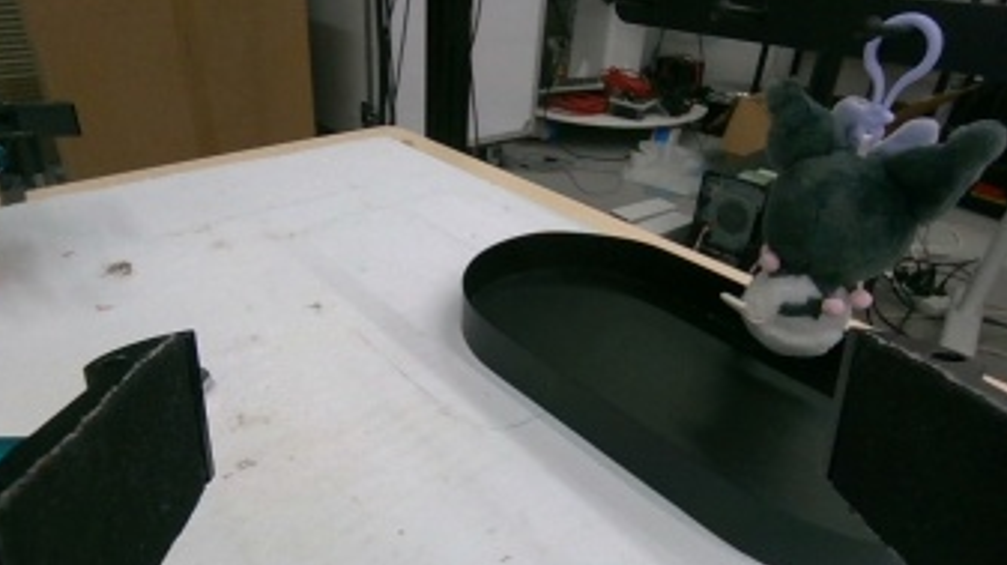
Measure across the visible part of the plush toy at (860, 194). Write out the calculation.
True size ≈ 8.3 cm
Endpoints: (772, 117), (911, 238)
Apparent size = √((911 − 772)² + (238 − 117)²) = 184 px
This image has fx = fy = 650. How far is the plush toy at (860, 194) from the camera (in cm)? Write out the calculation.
Distance = focal length × true size ÷ apparent size = 650 × 8.3 ÷ 184 = 29.3 cm
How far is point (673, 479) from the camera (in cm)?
28.1
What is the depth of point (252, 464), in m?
0.30
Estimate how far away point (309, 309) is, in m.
0.42
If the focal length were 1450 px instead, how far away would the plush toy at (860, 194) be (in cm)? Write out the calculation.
Distance = focal length × true size ÷ apparent size = 1450 × 8.3 ÷ 184 = 65.4 cm
